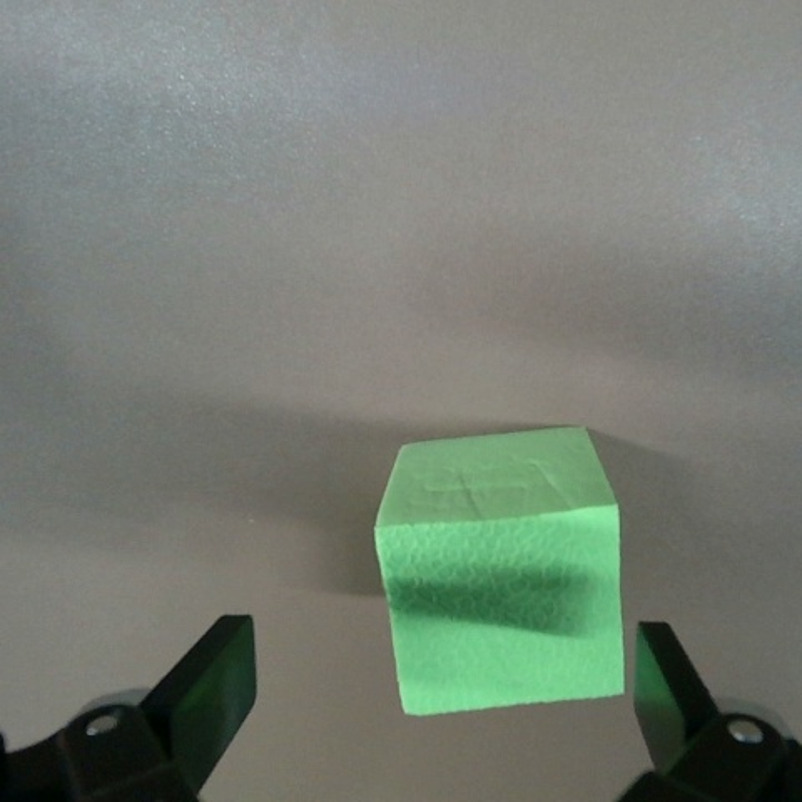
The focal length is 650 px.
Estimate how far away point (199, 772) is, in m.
0.122
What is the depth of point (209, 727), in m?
0.127
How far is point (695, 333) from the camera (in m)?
0.202
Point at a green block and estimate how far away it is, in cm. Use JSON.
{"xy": [498, 525], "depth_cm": 15.7}
